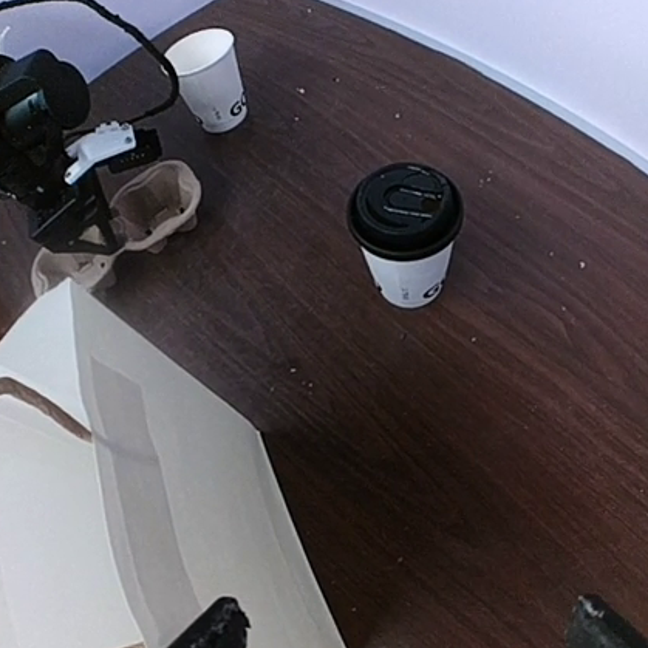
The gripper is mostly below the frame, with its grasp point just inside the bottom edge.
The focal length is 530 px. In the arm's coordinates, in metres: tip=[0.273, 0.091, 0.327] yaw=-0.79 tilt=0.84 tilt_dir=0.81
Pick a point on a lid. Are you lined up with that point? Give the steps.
Lid: pixel (407, 206)
Spot straight below the gripper: (424, 587)
Offset right in the picture ≈ -0.003 m
Offset up in the picture ≈ 0.264 m
Picture right, in the arm's axes = (cos(yaw), sin(yaw)) = (cos(-0.79), sin(-0.79)) = (0.704, -0.710)
Picture up, in the arm's axes = (-sin(yaw), cos(yaw)) = (0.710, 0.704)
Move = offset right · picture right + offset up · picture up = -0.003 · (0.704, -0.710) + 0.264 · (0.710, 0.704) = (0.185, 0.188) m
Goal = tip + move = (0.273, 0.091) + (0.185, 0.188) = (0.458, 0.279) m
Length of the move = √(0.185² + 0.188²) = 0.264 m
Lined up (within 0.02 m)? 0.264 ≥ 0.02, so no
